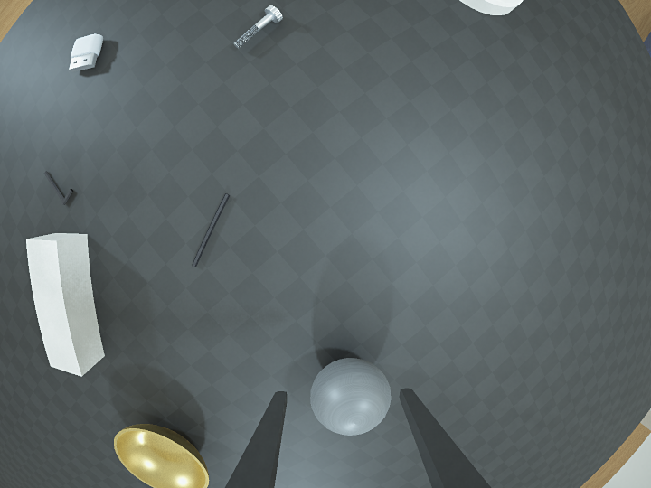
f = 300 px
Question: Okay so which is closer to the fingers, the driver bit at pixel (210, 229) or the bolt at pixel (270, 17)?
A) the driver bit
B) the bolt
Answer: A) the driver bit

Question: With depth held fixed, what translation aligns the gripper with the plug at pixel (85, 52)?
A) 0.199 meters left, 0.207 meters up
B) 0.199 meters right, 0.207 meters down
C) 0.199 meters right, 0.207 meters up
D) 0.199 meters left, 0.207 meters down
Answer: A) 0.199 meters left, 0.207 meters up

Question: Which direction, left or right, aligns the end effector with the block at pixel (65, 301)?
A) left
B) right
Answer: A) left

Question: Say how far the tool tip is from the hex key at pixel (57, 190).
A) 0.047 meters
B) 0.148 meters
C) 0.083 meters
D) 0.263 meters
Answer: D) 0.263 meters

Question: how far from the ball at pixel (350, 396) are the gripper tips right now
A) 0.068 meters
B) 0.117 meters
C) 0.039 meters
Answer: A) 0.068 meters

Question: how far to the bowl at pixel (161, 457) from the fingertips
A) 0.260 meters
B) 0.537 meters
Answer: A) 0.260 meters

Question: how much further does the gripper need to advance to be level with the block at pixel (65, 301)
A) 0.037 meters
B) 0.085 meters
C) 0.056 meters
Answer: C) 0.056 meters

